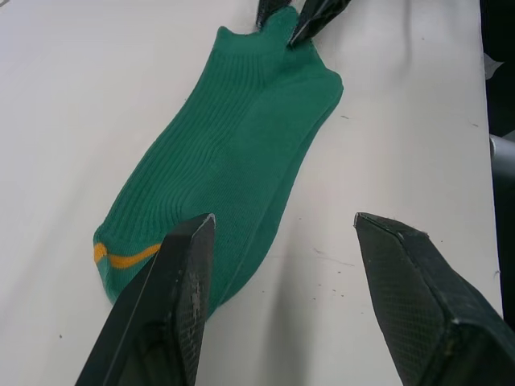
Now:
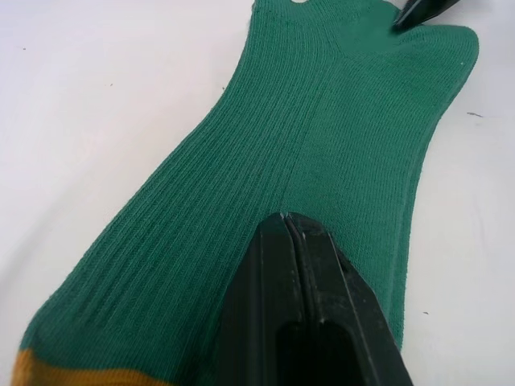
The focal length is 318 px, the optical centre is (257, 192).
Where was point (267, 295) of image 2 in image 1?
on the gripper
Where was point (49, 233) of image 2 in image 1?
[71, 199]
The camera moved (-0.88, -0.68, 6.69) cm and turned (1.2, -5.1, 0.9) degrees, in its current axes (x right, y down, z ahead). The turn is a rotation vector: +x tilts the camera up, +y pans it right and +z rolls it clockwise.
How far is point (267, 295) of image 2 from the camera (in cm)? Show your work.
In image 1: it moves with the camera, so can't triangulate
Depth ≈ 5.9 cm
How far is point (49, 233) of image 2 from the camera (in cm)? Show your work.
In image 1: (71, 199)
Lens distortion: small
With the camera's turn undone = (71, 199) rotated by (-1.2, 5.1, -0.9) degrees = (107, 208)
Shift in x = 107 − 49 = 58 px
Pixels from centre = 107 − 257 = -150 px
Depth = (focal length × move right − pixels from centre × move ahead) / shift = (318 × (-0.88) − (-150) × 6.69) / 58 = (-279.84 − (-1003.5)) / 58 = 723.66 / 58 = 12.5 cm
